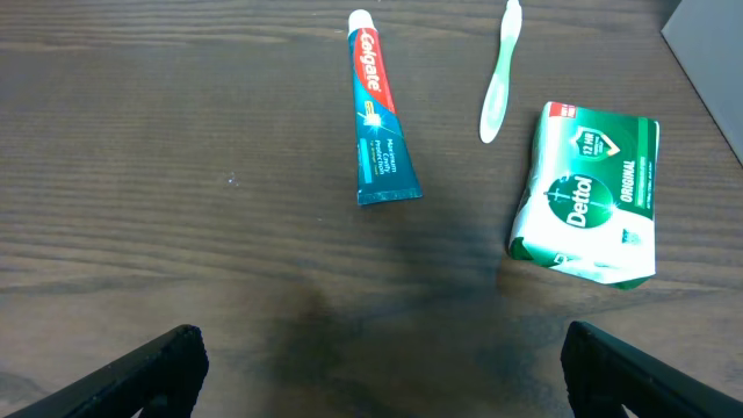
Would an arrow drawn from the gripper pointing toward the toothbrush located at (496, 98) aim to the left or right? right
Suppose a grasp at the current spot misses the toothbrush located at (496, 98). Seen from the camera, which side of the toothbrush located at (496, 98) did the empty grasp land on, left or right? left
Tearing strips off a print of this image starting at its bottom, which of the toothbrush located at (496, 98) or the toothpaste tube located at (388, 181) is torn away first? the toothpaste tube
